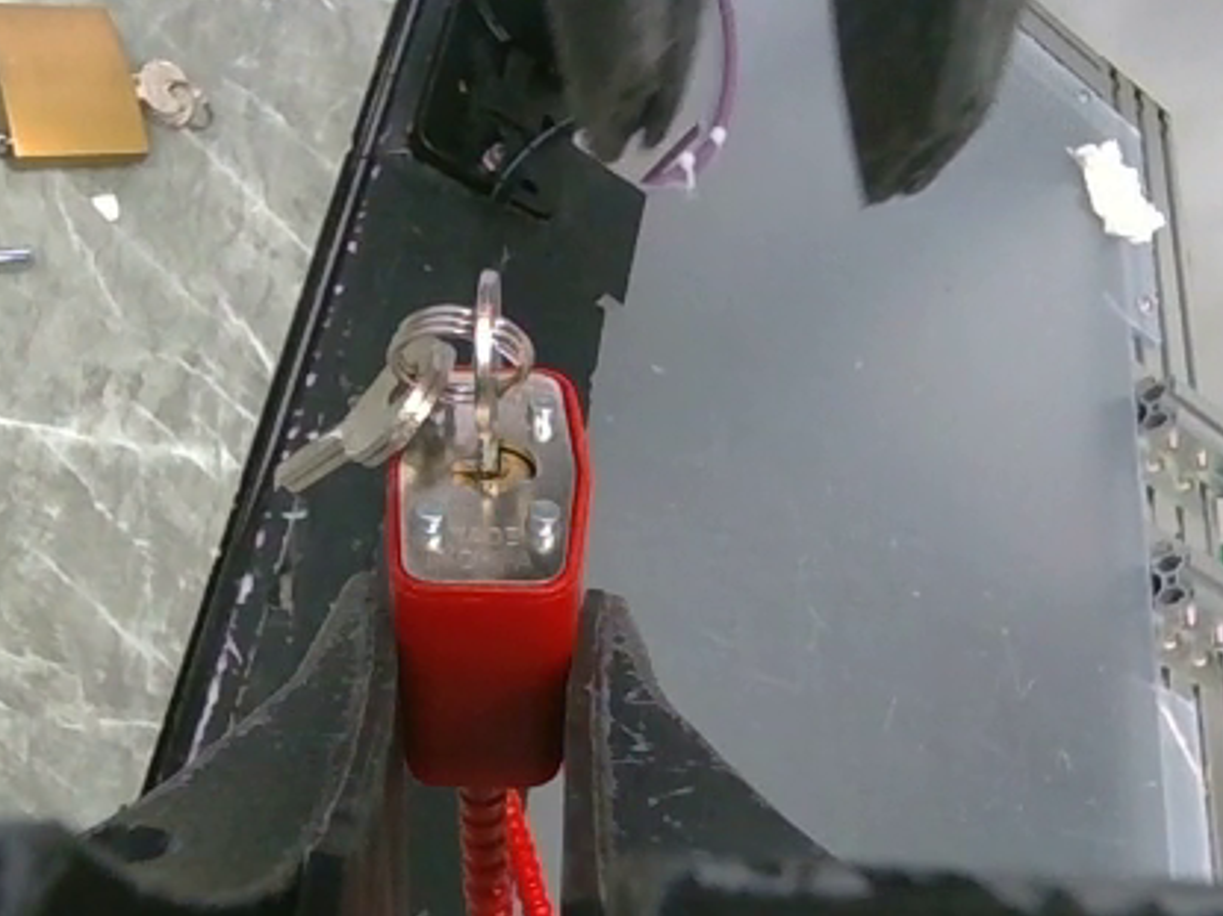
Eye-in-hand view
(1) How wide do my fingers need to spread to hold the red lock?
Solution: 1.7 cm
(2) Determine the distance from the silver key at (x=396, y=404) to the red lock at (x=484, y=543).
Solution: 1.8 cm
